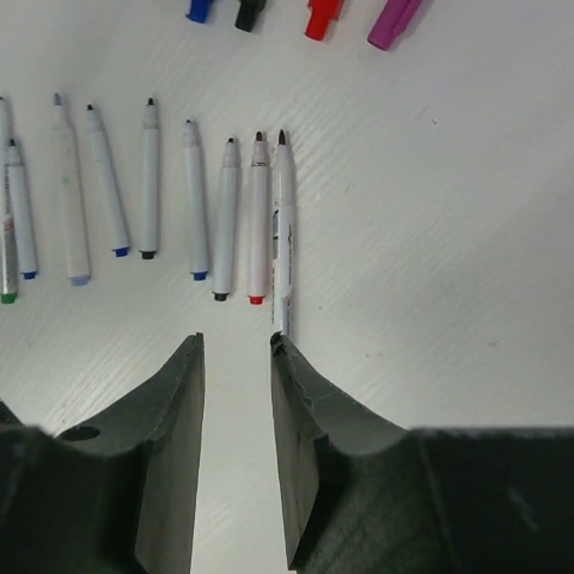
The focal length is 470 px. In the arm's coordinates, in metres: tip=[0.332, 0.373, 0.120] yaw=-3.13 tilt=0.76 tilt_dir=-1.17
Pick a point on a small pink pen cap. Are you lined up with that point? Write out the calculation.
Small pink pen cap: at (385, 23)
Where the gripper would land if lowered vertically: (306, 285)
Gap right in the picture ≈ 0.034 m
Gap up in the picture ≈ 0.118 m
Picture right, in the arm's axes = (cos(yaw), sin(yaw)) = (cos(-3.13), sin(-3.13)) = (-1.000, -0.012)
Picture up, in the arm's axes = (-sin(yaw), cos(yaw)) = (0.012, -1.000)
Move = gap right * picture right + gap up * picture up = 0.034 * (-1.000, -0.012) + 0.118 * (0.012, -1.000) = (-0.033, -0.118) m
Target = tip + move = (0.332, 0.373) + (-0.033, -0.118) = (0.299, 0.255) m
Length of the move = sqrt((-0.033)^2 + (-0.118)^2) = 0.123 m
Lined up (within 0.02 m)? 0.123 >= 0.02, so no
